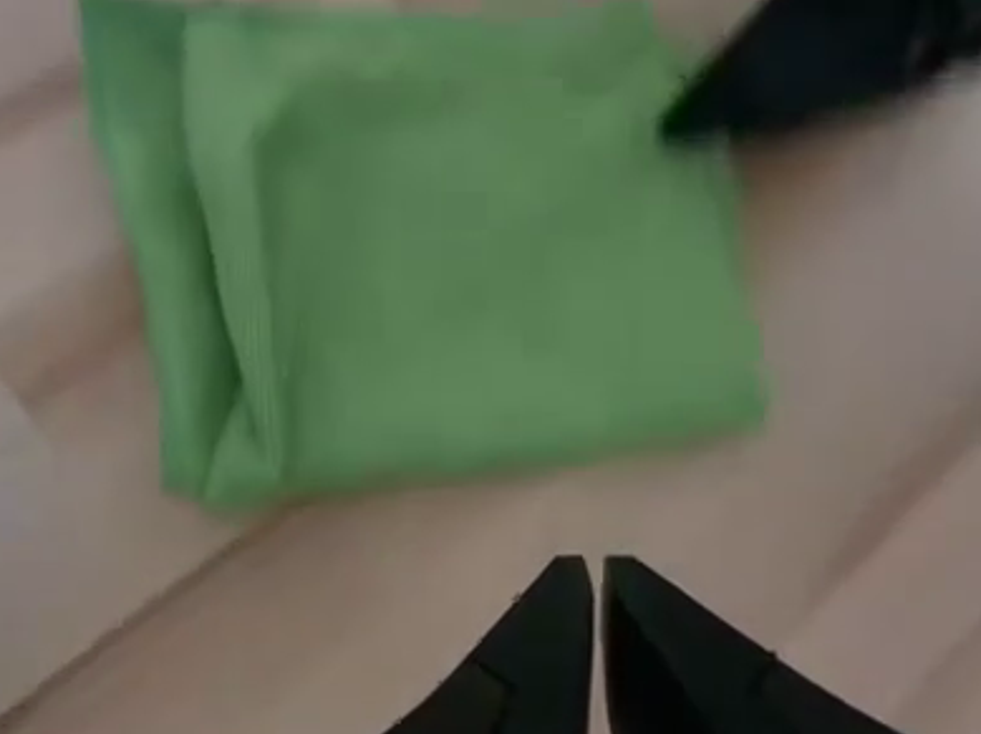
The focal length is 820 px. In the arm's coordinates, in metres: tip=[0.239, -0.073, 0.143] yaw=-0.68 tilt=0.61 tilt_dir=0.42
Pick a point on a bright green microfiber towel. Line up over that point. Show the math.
Bright green microfiber towel: pixel (435, 248)
Going straight down, the gripper lands at: (416, 609)
Gap right in the image ≈ 0.003 m
Gap up in the image ≈ 0.117 m
Image right, in the arm's axes = (cos(yaw), sin(yaw)) = (cos(-0.68), sin(-0.68)) = (0.778, -0.629)
Image up, in the arm's axes = (-sin(yaw), cos(yaw)) = (0.629, 0.778)
Move = gap right * image right + gap up * image up = 0.003 * (0.778, -0.629) + 0.117 * (0.629, 0.778) = (0.076, 0.089) m
Target = tip + move = (0.239, -0.073) + (0.076, 0.089) = (0.315, 0.016) m
Length of the move = sqrt(0.076^2 + 0.089^2) = 0.117 m
Lined up before the move (within 0.02 m)? 0.117 >= 0.02, so no
